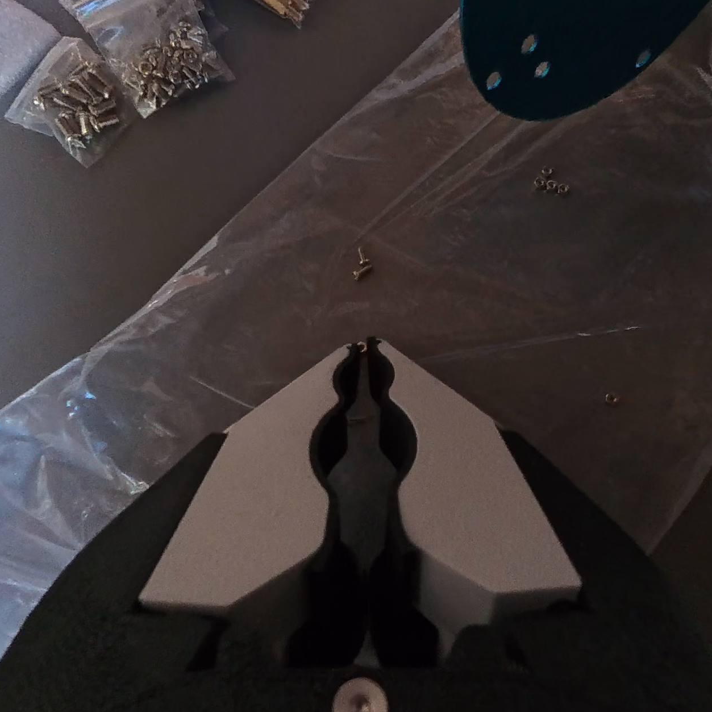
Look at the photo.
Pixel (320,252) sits 16.7 cm from the camera.
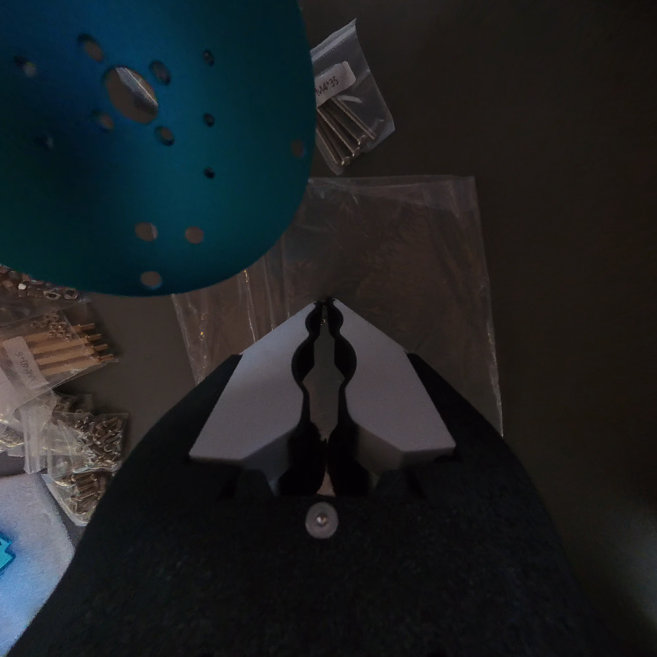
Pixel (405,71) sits 13.3 cm from the camera.
